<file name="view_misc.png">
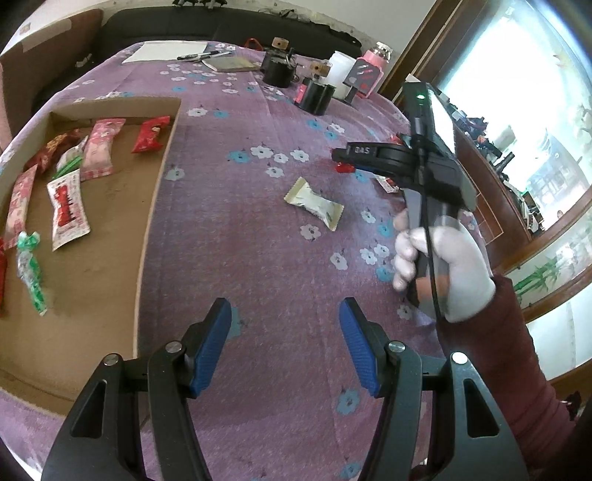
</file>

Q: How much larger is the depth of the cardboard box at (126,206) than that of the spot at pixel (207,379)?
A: 8.2 centimetres.
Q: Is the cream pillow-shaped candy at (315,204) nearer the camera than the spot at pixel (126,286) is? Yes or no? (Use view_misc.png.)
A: No.
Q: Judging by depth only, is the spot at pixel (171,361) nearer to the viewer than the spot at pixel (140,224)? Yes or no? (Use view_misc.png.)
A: Yes.
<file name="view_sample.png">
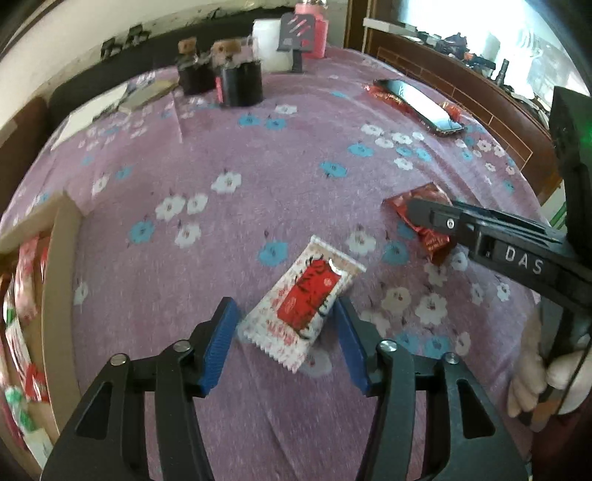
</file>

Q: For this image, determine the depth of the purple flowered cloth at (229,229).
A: 15.1 centimetres.
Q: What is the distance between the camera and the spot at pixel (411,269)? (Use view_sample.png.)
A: 13.6 centimetres.
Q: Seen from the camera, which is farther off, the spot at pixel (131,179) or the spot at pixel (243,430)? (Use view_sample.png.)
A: The spot at pixel (131,179).
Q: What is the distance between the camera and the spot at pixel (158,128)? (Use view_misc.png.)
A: 19.0 centimetres.
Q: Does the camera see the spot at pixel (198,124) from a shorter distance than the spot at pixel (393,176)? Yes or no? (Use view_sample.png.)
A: No.
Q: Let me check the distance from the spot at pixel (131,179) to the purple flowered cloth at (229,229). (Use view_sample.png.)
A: 12.5 centimetres.
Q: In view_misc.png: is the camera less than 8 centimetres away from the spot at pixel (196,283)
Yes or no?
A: No.
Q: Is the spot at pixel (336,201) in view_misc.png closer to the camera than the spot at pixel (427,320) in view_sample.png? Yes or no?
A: No.
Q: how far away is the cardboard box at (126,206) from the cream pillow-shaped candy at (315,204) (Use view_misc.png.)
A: 18.0 centimetres.
